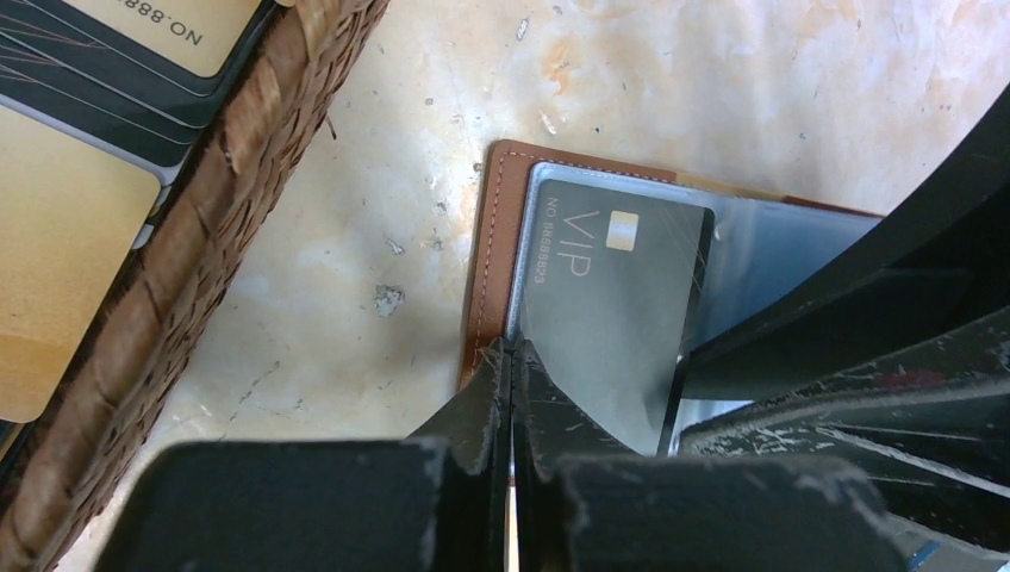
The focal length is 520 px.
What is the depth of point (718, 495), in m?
0.031
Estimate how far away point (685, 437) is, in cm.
14.9
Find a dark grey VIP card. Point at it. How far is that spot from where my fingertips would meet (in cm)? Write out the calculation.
Where the fingertips would meet: at (513, 353), depth ≈ 14.9 cm
Dark grey VIP card: at (611, 273), depth ≈ 15.3 cm
Ahead = object depth - fingertip depth = 15.3 - 14.9 = 0.4 cm
Right of the fingertips ≈ 2.9 cm
Down from the fingertips ≈ -2.3 cm
Distance = sqrt(ahead^2 + right^2 + down^2) = sqrt(0.4^2 + 2.9^2 + (-2.3)^2) = 3.7 cm
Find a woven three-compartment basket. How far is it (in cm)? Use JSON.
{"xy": [131, 358], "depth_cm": 5.3}
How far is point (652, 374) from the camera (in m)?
0.159
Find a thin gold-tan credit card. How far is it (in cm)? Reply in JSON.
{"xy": [79, 196], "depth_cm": 9.8}
